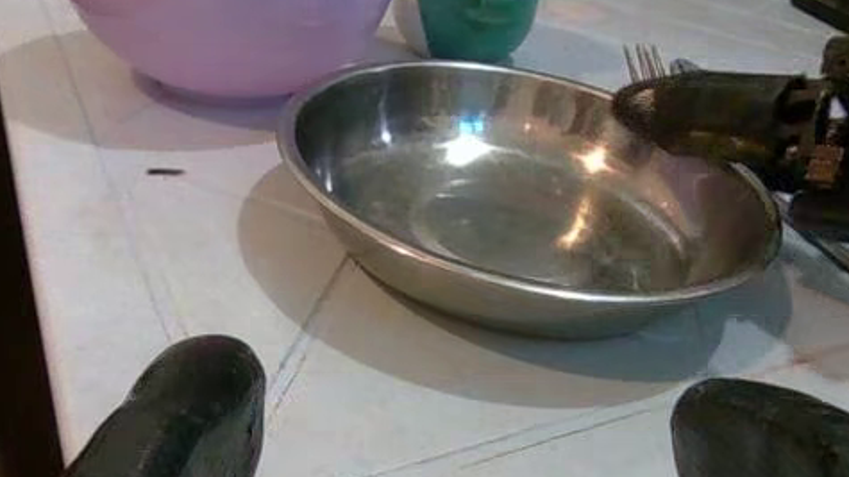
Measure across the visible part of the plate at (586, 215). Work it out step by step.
Physical size ≈ 14.7 cm
Opposite edges: (277, 147), (773, 257)
Apparent size = √((773 - 277)² + (257 - 147)²) = 508 px
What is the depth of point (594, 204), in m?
0.283
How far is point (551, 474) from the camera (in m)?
0.178
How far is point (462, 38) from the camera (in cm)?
35.9
